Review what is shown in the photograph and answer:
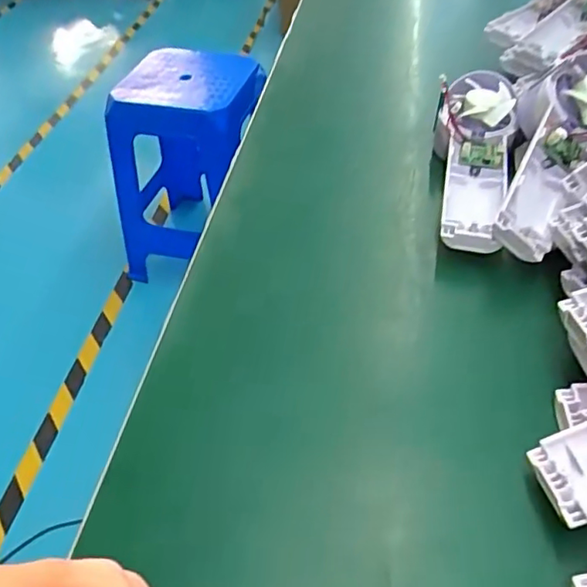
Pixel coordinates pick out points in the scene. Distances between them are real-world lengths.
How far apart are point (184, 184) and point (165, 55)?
1.273ft

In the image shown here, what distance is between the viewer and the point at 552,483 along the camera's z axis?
0.261 m

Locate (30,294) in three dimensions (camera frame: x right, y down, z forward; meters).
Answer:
(-0.749, 0.003, 1.643)

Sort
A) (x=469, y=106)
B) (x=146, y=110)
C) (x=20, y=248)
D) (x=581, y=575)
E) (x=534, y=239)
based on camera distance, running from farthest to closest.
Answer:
(x=20, y=248) → (x=146, y=110) → (x=469, y=106) → (x=534, y=239) → (x=581, y=575)

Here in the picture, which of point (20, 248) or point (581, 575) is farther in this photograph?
point (20, 248)

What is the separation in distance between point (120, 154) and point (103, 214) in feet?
0.961

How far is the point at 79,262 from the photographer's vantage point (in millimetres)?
1551

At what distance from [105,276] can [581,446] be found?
138.3cm

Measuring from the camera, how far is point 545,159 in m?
0.402

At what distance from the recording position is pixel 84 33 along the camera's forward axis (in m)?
2.586

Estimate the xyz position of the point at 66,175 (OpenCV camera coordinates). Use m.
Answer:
(-0.645, -0.335, 1.640)

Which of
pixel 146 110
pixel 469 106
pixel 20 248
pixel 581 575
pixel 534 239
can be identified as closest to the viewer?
pixel 581 575

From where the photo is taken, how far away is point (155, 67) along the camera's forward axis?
1.254 meters

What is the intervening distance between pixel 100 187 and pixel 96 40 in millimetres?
1347

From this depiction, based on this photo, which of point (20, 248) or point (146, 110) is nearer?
point (146, 110)

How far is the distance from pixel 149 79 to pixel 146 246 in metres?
0.391

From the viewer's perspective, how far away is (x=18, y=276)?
64.49 inches

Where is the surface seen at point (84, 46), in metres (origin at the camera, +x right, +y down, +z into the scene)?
(-0.917, -1.083, 2.530)

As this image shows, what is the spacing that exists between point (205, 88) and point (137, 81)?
0.500 feet

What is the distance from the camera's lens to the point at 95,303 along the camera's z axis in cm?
151.5

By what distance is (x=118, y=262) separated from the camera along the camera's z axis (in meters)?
1.465

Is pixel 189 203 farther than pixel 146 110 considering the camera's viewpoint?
Yes

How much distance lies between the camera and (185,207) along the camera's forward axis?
1.651m
